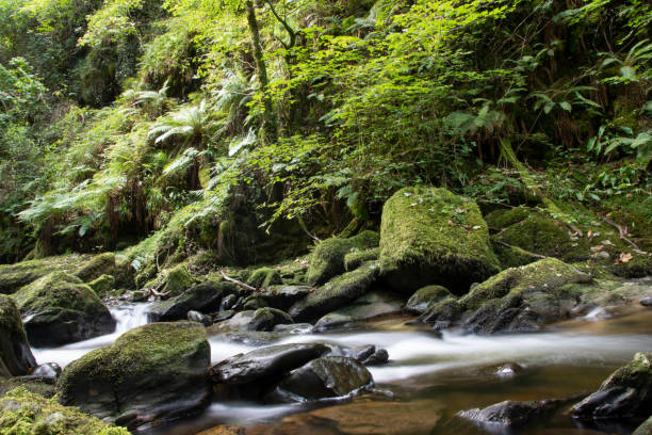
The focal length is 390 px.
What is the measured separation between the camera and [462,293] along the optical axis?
488cm

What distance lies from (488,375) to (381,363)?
0.92 m

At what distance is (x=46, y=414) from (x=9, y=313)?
2.41m

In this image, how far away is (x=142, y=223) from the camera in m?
11.1

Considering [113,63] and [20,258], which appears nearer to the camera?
[20,258]

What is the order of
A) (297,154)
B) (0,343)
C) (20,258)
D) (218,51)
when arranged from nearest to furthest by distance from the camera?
(0,343) → (297,154) → (218,51) → (20,258)

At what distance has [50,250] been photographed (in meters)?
12.0

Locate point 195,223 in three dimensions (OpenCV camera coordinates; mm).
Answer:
(-2942, 132, 8828)

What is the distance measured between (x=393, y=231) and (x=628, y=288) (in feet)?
8.45

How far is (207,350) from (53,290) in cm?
370

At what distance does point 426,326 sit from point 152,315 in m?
4.23

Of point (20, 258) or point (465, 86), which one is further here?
point (20, 258)

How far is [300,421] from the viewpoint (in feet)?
8.04

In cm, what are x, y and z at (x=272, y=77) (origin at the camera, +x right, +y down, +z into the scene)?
(-123, -320, 893)

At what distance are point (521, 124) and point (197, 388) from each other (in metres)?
6.61

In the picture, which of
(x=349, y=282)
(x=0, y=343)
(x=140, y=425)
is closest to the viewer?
(x=140, y=425)

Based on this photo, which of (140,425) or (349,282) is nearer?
(140,425)

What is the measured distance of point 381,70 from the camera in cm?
568

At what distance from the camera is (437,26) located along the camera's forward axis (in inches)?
207

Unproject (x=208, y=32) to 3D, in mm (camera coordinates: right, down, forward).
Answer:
(-2866, -4499, 9531)

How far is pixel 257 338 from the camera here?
430cm

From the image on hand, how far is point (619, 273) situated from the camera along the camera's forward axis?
4.49 meters

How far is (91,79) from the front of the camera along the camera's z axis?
1766cm
